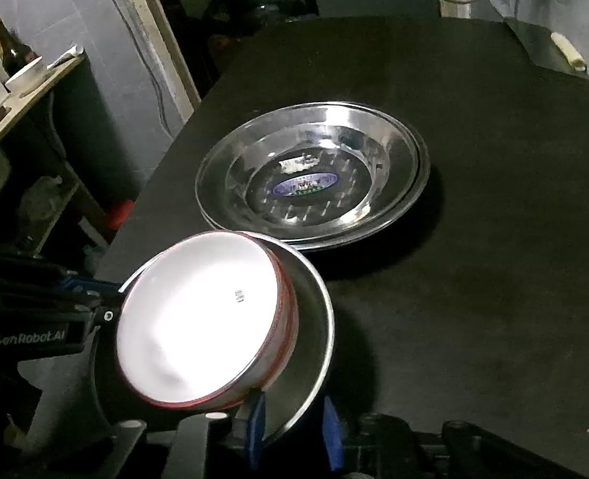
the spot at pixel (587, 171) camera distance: 11in
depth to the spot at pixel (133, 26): 33in
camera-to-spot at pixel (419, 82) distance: 15in
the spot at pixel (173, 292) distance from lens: 7in
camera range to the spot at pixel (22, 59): 34in
